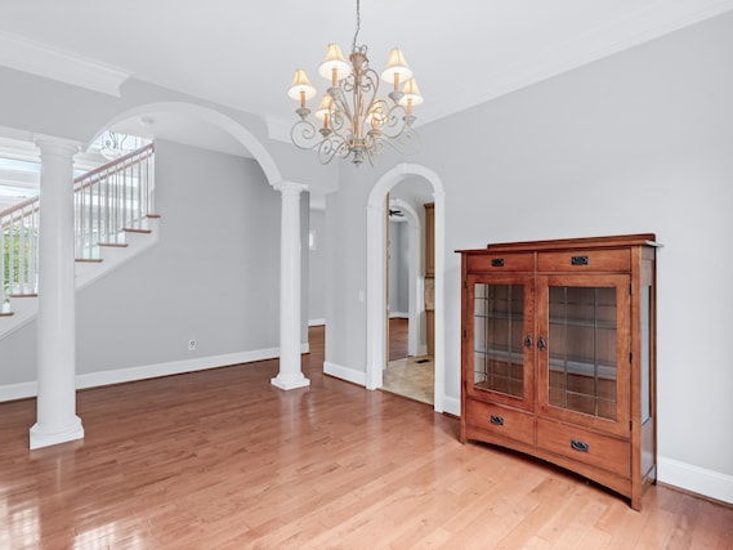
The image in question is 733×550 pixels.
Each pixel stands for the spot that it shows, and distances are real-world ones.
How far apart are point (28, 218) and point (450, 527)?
17.0 feet

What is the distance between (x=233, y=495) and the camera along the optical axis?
2.46 m

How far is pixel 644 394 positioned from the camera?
2.61 meters

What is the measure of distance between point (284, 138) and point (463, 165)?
2066mm

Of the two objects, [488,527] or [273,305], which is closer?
[488,527]

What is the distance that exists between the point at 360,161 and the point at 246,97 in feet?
7.08

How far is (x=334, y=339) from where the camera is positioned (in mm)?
5297

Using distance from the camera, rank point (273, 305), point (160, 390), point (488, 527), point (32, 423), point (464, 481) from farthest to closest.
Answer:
point (273, 305) → point (160, 390) → point (32, 423) → point (464, 481) → point (488, 527)

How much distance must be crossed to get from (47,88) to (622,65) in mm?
4301

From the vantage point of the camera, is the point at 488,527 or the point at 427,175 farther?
the point at 427,175

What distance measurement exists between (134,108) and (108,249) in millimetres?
2126

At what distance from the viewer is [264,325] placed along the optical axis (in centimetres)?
625

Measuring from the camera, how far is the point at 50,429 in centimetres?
312

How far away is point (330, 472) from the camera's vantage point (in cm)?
277

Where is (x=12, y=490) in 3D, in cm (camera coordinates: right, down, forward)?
(-223, 135, 245)

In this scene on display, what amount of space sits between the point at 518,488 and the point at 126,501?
7.92 ft

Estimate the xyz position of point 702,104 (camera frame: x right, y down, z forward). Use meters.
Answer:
(2.08, -1.05, 2.57)

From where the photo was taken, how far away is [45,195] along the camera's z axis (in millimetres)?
3131

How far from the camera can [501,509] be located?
7.80 feet

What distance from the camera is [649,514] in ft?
7.71

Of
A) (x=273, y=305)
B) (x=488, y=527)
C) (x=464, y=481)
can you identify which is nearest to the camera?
(x=488, y=527)

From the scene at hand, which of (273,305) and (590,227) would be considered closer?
(590,227)

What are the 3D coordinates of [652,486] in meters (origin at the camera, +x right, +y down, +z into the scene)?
(1.85, 1.37, 2.68)
